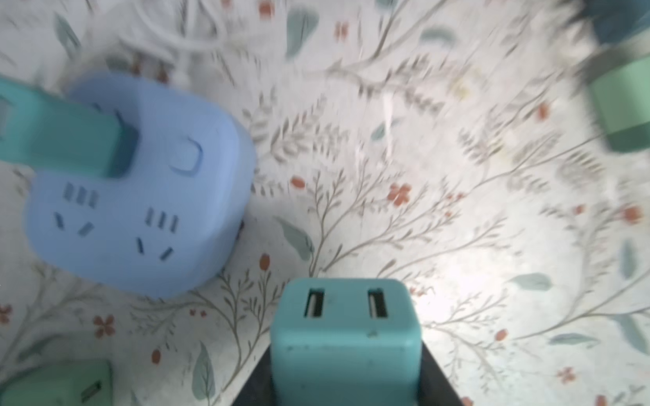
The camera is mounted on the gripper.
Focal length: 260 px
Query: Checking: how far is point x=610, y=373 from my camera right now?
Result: 14.7 centimetres.
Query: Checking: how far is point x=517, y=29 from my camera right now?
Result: 15.5 centimetres.
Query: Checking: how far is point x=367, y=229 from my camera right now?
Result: 16.0 centimetres.
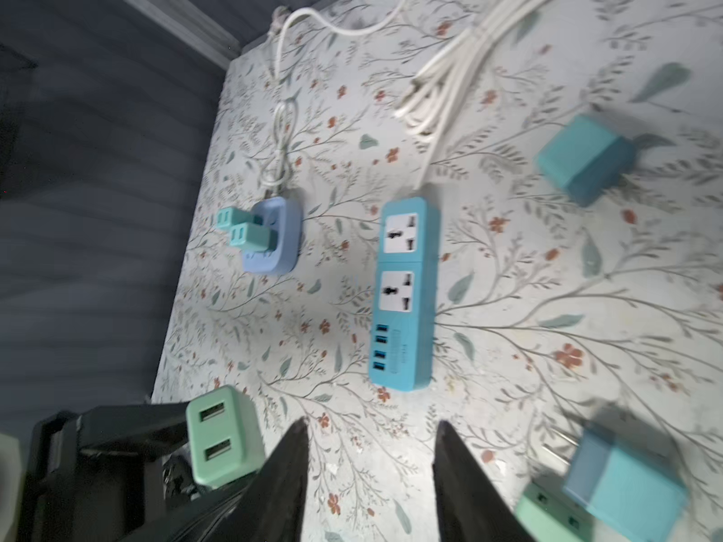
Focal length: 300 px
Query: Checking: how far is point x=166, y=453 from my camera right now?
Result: 21.6 centimetres.
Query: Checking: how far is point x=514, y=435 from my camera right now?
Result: 22.3 centimetres.
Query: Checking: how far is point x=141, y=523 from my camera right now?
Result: 18.5 centimetres.
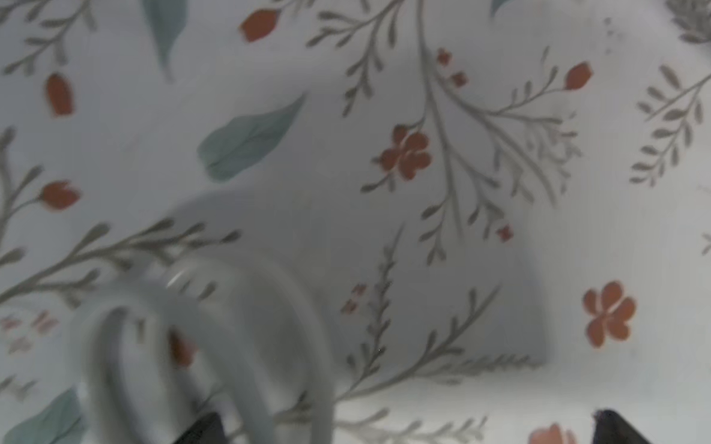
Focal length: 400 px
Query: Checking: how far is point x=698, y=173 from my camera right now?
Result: 10.4 centimetres.
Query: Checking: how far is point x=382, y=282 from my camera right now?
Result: 10.9 centimetres.
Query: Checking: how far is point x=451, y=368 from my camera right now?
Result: 10.9 centimetres.
